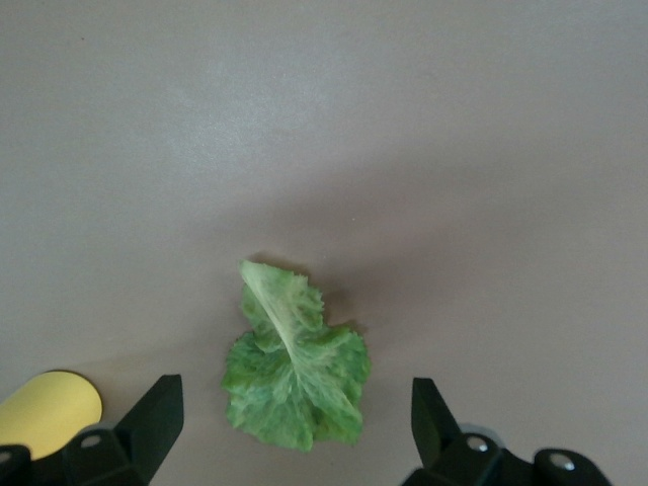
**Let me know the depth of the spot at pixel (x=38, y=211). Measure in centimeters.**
I'd estimate 28.2 centimeters.

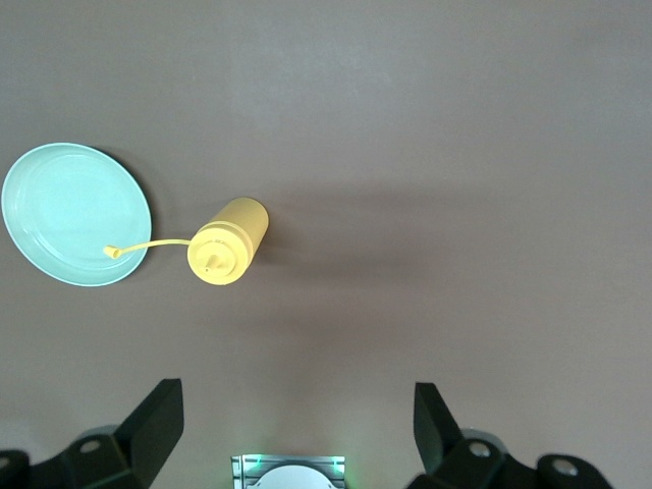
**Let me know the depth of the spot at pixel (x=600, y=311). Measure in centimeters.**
I'd estimate 59.3 centimeters.

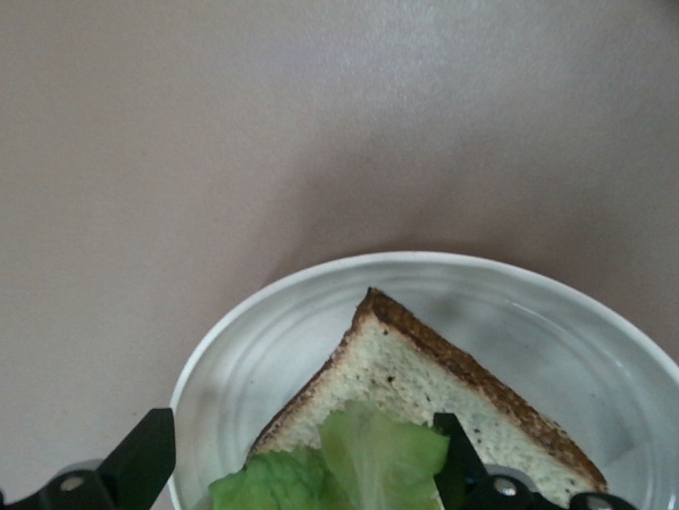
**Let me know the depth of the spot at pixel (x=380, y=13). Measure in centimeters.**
I'd estimate 13.9 centimeters.

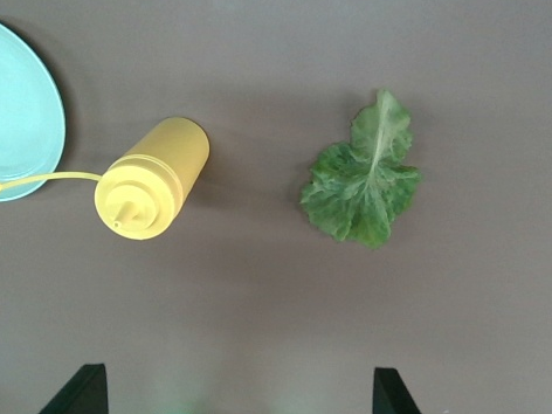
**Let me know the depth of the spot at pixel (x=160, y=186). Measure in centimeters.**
I'd estimate 33.3 centimeters.

